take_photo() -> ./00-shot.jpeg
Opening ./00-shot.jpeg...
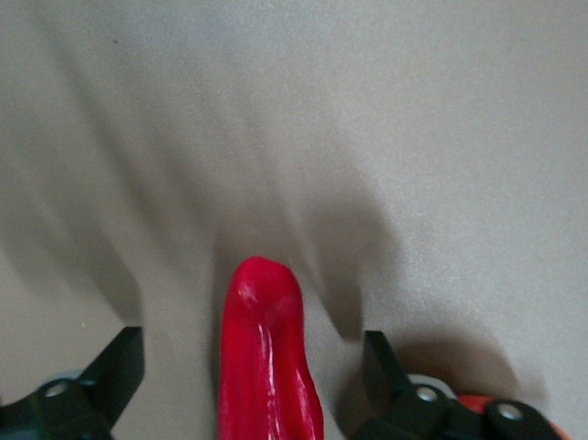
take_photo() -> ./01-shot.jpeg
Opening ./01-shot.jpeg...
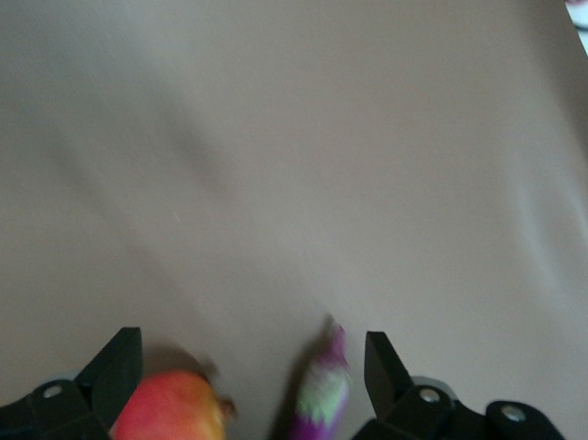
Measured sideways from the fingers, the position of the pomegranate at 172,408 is 2.4 inches left.
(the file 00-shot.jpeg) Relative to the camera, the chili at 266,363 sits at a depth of 5.3 inches.
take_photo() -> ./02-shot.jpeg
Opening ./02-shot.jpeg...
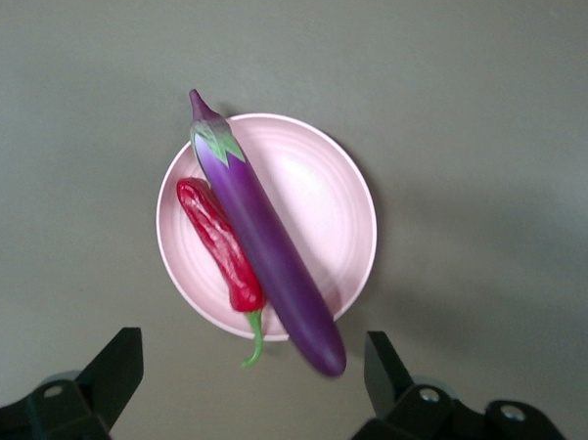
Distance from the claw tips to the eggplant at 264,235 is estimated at 5.4 inches.
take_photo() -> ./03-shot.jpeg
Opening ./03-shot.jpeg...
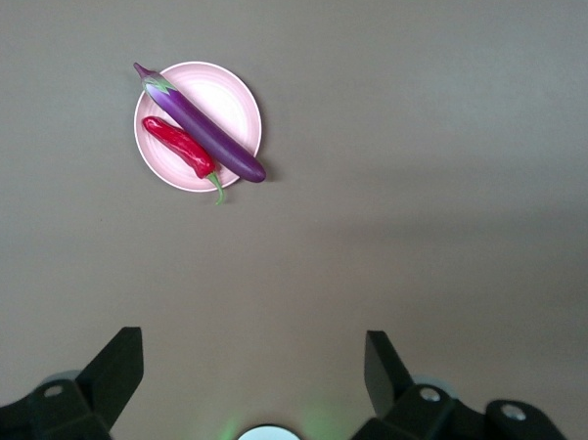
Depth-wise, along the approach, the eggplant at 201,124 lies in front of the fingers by 16.0 inches.
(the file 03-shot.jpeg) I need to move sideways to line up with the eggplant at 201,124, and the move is 4.0 inches left.
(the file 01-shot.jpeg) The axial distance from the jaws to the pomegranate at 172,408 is 3.3 inches.
